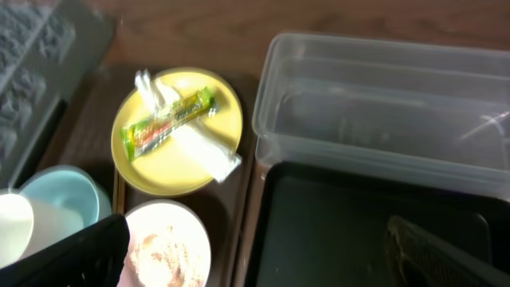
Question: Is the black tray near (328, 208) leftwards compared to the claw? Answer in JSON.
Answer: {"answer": false}

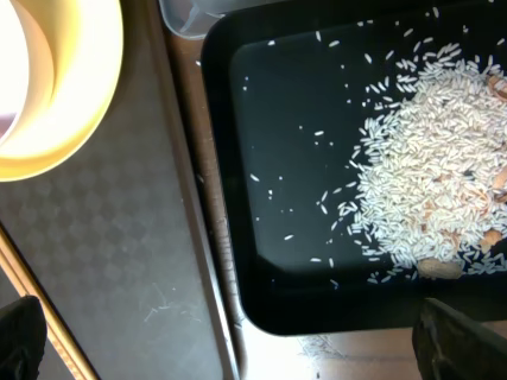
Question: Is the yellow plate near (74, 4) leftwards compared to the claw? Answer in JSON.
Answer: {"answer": true}

